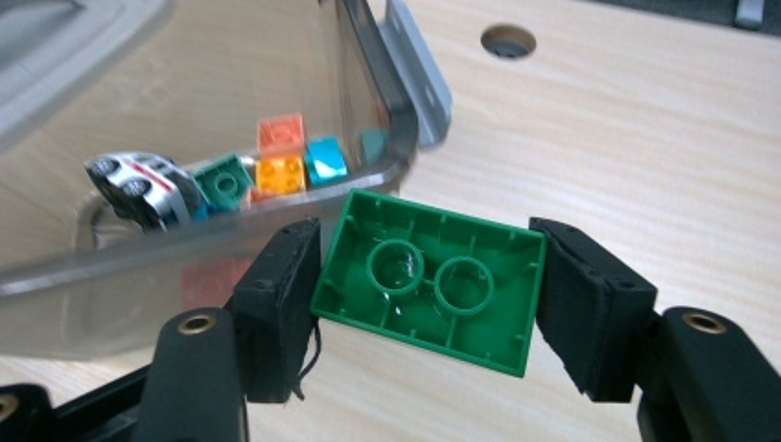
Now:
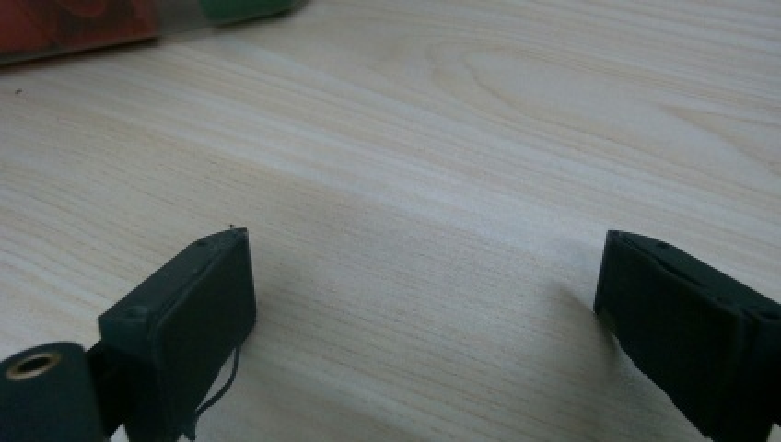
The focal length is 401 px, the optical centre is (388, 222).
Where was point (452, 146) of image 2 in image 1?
[458, 394]
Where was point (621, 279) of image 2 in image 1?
on the gripper
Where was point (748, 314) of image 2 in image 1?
on the gripper
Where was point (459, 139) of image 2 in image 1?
[463, 388]
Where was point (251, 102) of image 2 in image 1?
[341, 357]
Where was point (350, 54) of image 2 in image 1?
hidden
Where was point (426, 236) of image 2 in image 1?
out of view
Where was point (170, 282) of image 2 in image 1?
on the gripper
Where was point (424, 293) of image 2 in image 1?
out of view
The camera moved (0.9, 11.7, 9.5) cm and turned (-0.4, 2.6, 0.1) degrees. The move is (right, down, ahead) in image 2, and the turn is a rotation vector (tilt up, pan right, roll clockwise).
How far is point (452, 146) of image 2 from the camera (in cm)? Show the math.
Match in image 1: (458, 394)
Lens distortion: small
With the camera's turn undone = (458, 394) rotated by (0.4, -2.6, -0.1) degrees = (439, 389)
Shift in y = 389 - 146 = 243 px
Pixels from centre = 389 - 222 = 167 px
Depth = (focal length × move down - pixels from centre × move ahead) / shift = (401 × 11.7 - 167 × 9.5) / 243 = (4691.7 - 1586.5) / 243 = 3105.2 / 243 = 12.8 cm
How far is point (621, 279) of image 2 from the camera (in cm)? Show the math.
Match in image 1: it moves with the camera, so can't triangulate
Depth by eye ≈ 8.2 cm
